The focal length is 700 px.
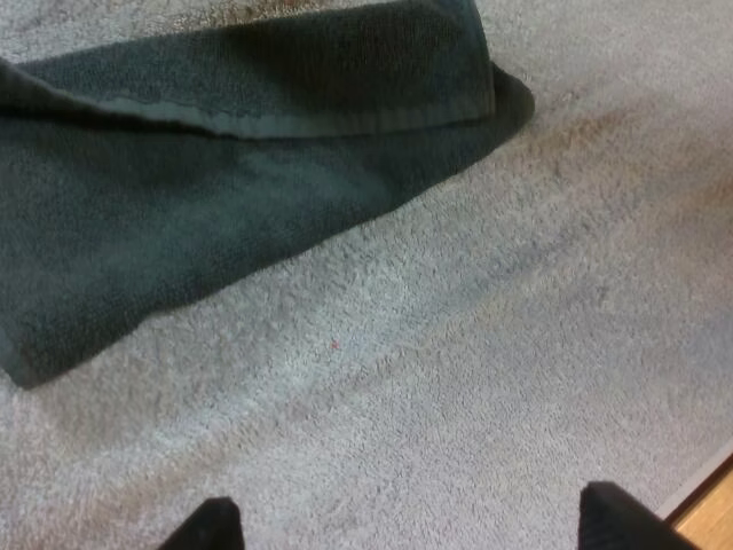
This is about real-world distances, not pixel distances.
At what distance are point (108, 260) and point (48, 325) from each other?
3.4 cm

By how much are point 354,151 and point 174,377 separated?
13.7 cm

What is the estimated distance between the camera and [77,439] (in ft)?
0.858

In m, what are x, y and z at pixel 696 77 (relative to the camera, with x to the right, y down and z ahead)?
(0.199, -0.134, 0.449)

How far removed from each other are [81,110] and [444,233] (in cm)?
17.1

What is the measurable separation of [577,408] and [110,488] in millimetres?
219

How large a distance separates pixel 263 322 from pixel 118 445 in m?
0.075

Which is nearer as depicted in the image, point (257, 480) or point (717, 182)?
point (257, 480)

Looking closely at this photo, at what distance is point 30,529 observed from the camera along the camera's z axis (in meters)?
0.251

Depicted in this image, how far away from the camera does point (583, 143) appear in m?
0.397

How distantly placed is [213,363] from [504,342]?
0.141m

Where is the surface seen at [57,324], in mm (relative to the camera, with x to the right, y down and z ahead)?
(-123, 14, 265)

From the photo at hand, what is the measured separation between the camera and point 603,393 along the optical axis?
1.184 feet

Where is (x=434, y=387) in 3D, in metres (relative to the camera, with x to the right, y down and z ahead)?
(0.023, 0.046, 0.323)

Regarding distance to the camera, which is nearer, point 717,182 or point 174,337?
point 174,337

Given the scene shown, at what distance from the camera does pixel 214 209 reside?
303 mm

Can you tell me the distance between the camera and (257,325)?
30.0cm

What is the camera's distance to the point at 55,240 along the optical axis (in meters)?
0.277

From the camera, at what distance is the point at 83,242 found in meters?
0.281

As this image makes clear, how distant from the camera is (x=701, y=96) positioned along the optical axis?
1.464 feet
